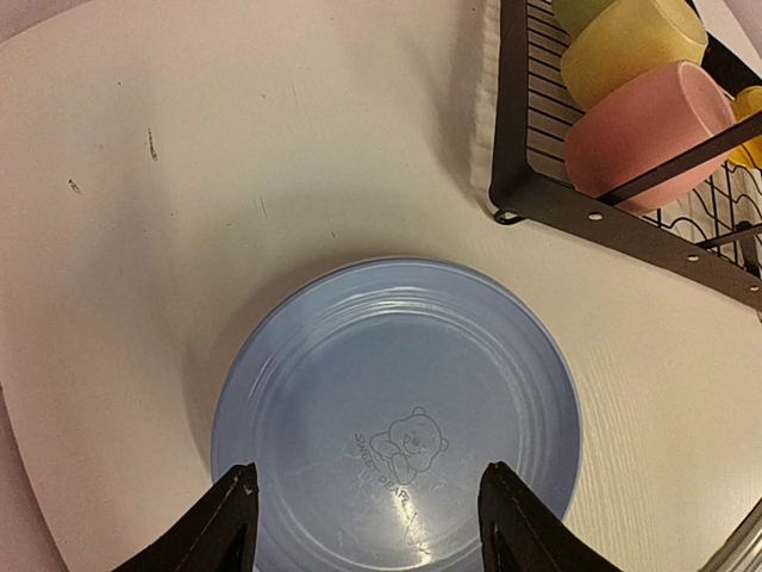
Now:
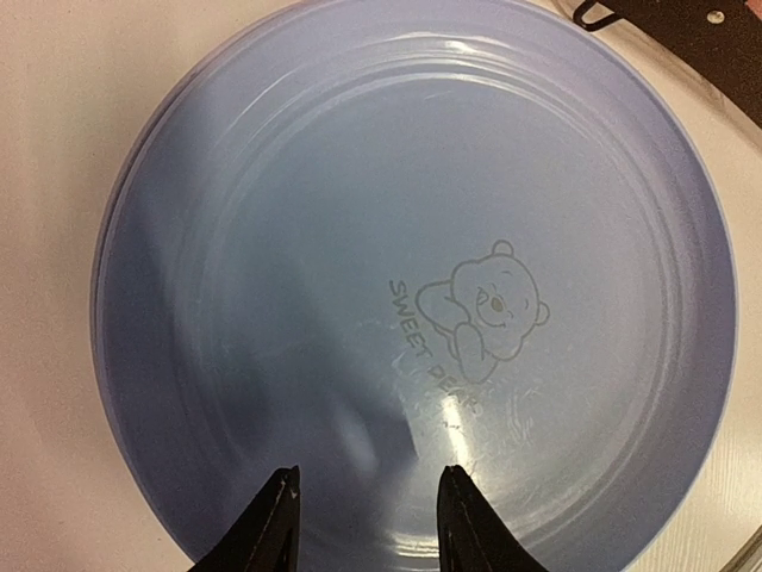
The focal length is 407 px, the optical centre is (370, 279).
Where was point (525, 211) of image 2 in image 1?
[434, 389]
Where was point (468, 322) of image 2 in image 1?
[399, 452]
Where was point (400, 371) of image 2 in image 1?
[362, 479]
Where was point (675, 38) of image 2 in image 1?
[566, 230]
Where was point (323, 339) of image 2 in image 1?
[321, 465]
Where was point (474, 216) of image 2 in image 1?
[402, 396]
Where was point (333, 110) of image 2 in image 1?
[321, 345]
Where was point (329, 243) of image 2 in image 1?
[322, 417]
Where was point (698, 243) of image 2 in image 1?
[561, 390]
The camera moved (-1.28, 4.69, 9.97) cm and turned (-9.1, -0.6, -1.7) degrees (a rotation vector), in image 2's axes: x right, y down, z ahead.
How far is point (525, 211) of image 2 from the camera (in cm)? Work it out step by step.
Same point in image 1: (434, 389)
Lens distortion: too large to triangulate
Depth ≈ 11.9 cm
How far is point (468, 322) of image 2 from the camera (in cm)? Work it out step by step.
Same point in image 1: (399, 452)
Lens distortion: too large to triangulate
Depth ≈ 11.4 cm
